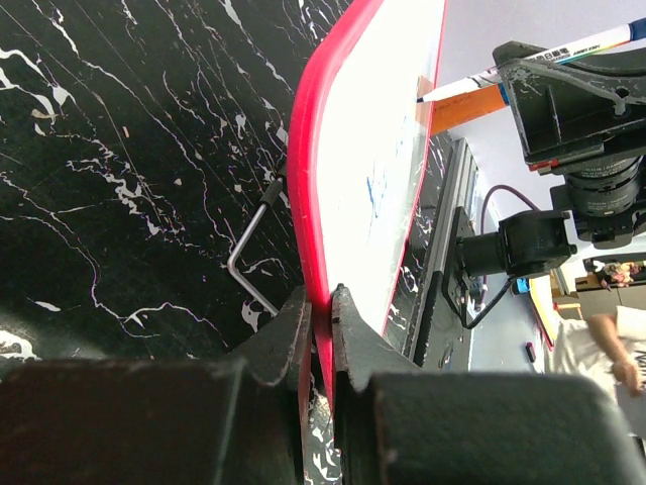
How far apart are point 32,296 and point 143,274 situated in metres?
0.05

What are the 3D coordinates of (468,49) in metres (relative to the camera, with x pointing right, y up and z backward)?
(0.252, 0.344, -0.681)

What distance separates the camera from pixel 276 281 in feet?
0.97

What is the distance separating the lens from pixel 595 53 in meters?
0.26

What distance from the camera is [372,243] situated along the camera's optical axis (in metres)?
0.21

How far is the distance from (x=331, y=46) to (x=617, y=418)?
0.10m

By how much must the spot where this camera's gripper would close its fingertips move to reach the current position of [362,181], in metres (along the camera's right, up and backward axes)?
(0.018, 0.047, -0.021)

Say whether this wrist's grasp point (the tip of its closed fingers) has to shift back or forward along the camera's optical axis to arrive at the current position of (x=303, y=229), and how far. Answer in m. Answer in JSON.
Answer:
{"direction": "back", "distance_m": 0.045}

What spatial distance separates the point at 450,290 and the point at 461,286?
44 millimetres

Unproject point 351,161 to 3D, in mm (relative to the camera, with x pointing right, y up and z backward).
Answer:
(10, 32, -150)

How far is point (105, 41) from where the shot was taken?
0.742 feet

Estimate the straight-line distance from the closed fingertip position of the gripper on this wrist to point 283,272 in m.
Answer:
0.16

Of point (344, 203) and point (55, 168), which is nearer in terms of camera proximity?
point (344, 203)

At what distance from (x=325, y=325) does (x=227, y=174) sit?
7.28 inches

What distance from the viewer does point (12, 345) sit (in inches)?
6.47

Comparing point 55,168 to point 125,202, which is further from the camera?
point 125,202

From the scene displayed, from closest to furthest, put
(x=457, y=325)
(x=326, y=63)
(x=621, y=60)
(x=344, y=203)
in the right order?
(x=326, y=63) → (x=344, y=203) → (x=621, y=60) → (x=457, y=325)

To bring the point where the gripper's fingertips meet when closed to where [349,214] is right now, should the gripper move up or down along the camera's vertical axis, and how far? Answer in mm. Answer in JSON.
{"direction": "up", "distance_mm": 32}

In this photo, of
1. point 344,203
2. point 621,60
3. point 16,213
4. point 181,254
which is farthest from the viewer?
point 621,60

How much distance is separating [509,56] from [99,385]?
29.1 cm

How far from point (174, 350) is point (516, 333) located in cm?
76.6

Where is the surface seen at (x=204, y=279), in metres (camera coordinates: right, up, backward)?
(-0.075, -0.021, -0.247)

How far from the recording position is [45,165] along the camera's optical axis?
0.19 metres

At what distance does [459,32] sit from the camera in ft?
2.19

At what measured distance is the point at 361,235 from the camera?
0.19 metres

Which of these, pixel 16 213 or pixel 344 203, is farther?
pixel 16 213

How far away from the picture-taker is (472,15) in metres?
0.65
